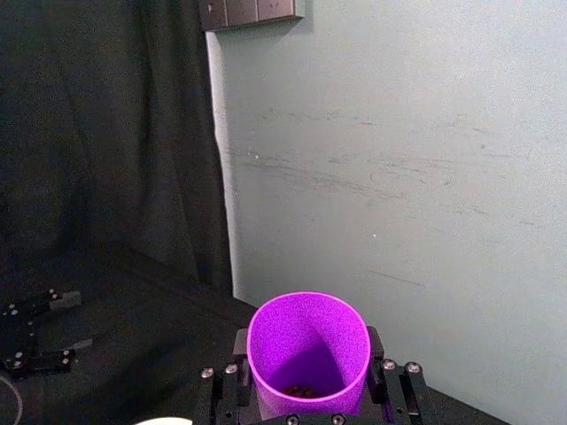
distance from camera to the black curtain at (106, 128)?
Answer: The depth is 0.779 m.
